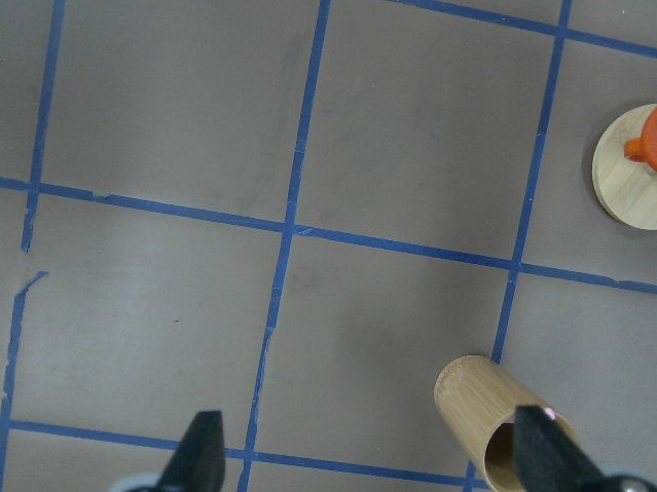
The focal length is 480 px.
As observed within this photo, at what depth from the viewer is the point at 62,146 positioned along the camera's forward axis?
1.498 ft

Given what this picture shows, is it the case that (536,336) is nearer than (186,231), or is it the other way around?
(186,231)

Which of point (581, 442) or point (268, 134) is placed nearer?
point (268, 134)

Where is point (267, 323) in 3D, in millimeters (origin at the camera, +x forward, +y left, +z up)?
(486, 62, -79)

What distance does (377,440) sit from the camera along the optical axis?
0.505 meters

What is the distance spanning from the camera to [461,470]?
20.25 inches

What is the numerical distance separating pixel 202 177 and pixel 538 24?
0.368 m

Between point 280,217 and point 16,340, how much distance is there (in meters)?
0.288

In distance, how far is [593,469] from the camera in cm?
11.1

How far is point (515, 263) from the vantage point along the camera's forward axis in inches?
19.48

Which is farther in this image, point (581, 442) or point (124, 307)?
point (581, 442)

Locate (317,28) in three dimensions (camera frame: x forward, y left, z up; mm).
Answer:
(459, 11, 211)

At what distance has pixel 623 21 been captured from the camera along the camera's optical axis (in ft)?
1.560

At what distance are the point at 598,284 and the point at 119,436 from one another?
52.4 centimetres

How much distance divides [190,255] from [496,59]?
1.189ft

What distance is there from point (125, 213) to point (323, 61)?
243 millimetres

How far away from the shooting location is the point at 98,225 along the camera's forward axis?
18.35 inches

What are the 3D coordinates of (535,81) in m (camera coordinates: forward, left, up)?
(0.476, -0.209, 0.167)

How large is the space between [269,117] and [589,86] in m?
0.327

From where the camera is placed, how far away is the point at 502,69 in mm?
473

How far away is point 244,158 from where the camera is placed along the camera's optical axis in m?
0.467
